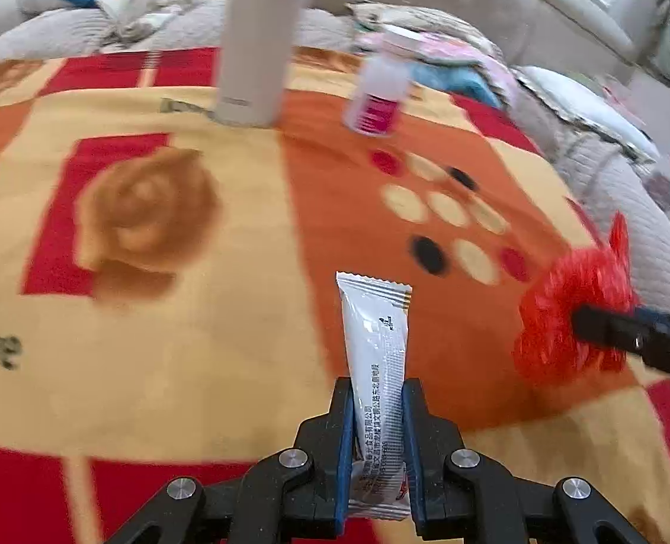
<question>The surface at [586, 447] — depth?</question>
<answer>17.2 cm.</answer>
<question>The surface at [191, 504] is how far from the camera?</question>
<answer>5.9 cm.</answer>
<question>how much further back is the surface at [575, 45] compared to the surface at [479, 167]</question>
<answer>91.0 cm.</answer>
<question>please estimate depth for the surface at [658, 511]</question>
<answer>14.1 cm.</answer>
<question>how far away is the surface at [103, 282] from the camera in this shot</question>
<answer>17.3 cm.</answer>
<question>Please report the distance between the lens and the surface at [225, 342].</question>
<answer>17.2 cm.</answer>
